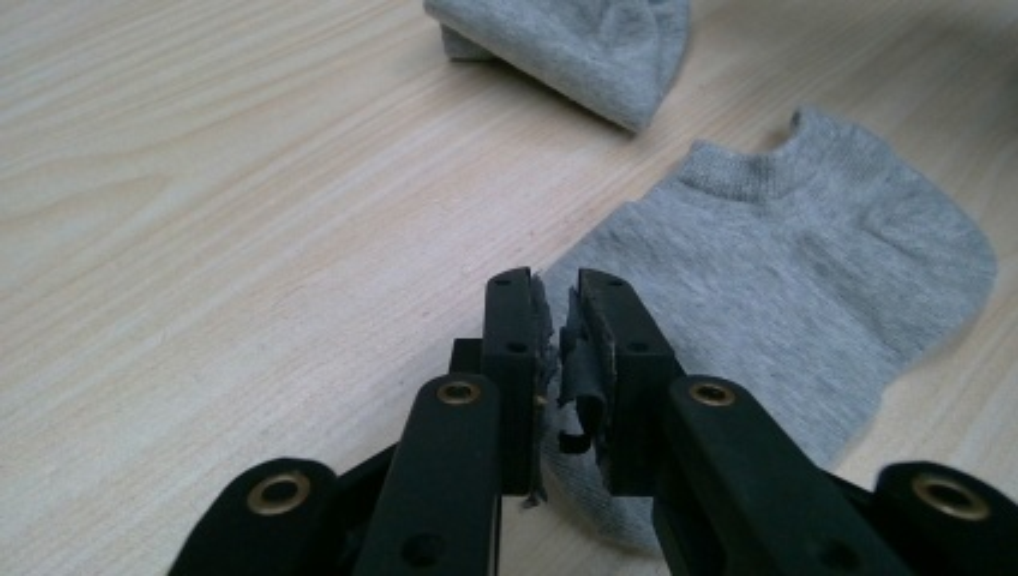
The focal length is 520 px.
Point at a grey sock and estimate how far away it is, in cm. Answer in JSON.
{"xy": [807, 265], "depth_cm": 14.2}
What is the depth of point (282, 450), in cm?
11.7
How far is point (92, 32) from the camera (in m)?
0.19
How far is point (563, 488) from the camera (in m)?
0.11
